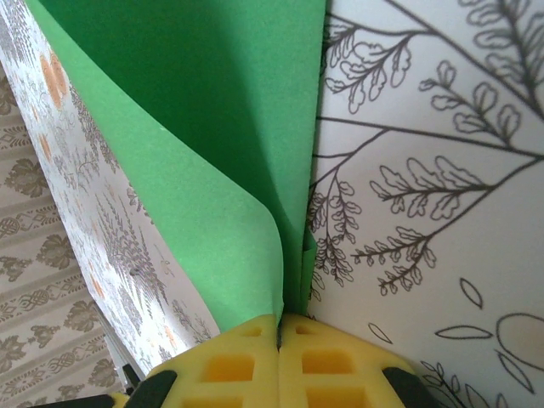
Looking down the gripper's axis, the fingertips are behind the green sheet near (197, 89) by 12 mm.
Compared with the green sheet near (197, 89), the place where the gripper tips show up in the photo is lower.
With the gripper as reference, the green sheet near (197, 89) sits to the left.
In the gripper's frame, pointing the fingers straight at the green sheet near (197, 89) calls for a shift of 19 mm to the left and 63 mm up.
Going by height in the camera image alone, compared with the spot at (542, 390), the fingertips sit higher.
